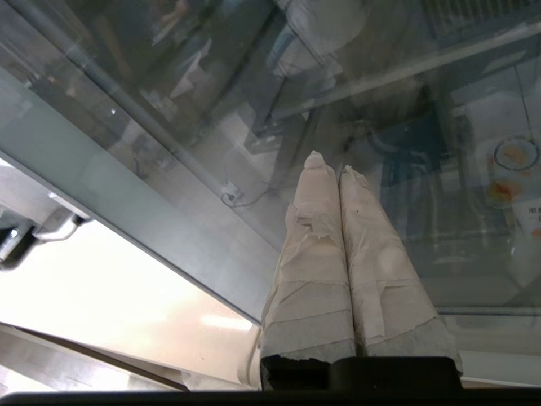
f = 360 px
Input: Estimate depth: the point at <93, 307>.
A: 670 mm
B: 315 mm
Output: A: 670 mm
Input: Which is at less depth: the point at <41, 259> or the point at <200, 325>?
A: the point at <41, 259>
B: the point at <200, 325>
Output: B: the point at <200, 325>
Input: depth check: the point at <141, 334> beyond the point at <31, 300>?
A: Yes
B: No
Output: B: No
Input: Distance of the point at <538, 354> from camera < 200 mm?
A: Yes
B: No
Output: B: No
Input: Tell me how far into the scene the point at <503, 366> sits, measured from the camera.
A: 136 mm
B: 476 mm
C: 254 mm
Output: C: 254 mm
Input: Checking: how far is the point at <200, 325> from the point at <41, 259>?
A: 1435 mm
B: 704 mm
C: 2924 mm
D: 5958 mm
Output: B: 704 mm
